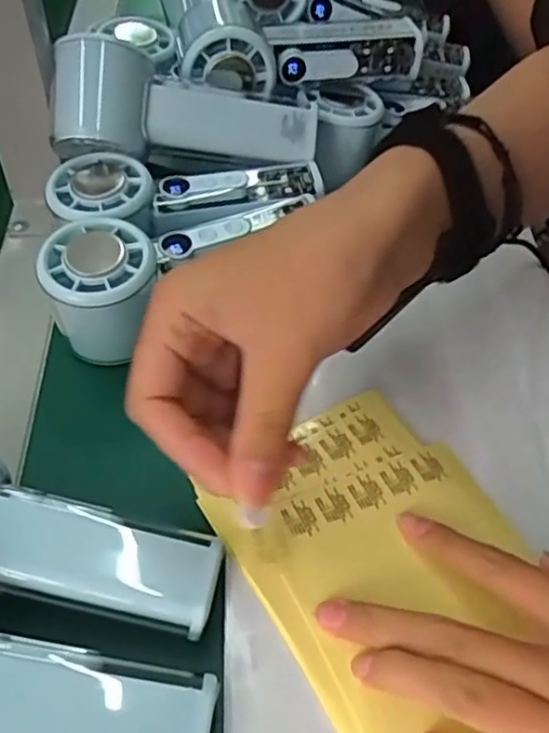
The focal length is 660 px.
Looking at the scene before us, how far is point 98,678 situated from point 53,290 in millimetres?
180

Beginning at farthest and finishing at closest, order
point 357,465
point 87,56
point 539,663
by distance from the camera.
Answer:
point 87,56
point 357,465
point 539,663

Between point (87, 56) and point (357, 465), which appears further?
point (87, 56)

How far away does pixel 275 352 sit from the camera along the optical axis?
8.62 inches

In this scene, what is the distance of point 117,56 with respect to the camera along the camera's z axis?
36.7cm

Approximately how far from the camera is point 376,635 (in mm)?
238

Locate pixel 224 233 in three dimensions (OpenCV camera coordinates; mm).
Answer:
(-27, -70, 358)

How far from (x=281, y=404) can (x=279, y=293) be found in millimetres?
37

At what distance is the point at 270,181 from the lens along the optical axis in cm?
39.4

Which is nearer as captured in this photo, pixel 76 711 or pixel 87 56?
pixel 76 711

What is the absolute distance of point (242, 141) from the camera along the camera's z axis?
1.314ft

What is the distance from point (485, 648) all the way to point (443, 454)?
111mm

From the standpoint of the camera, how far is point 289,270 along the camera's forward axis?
22.5 cm

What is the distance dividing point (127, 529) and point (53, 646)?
0.170 ft

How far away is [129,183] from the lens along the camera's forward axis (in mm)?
369

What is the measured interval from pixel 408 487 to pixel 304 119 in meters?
0.23

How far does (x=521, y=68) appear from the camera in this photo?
0.34 meters

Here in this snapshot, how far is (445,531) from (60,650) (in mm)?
159

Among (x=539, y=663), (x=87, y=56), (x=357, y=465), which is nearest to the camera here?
(x=539, y=663)

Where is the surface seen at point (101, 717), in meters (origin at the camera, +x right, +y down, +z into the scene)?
(-0.061, 0.124, 0.226)

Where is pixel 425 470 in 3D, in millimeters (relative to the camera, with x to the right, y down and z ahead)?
(71, 50, 309)

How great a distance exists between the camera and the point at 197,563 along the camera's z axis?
0.870 ft
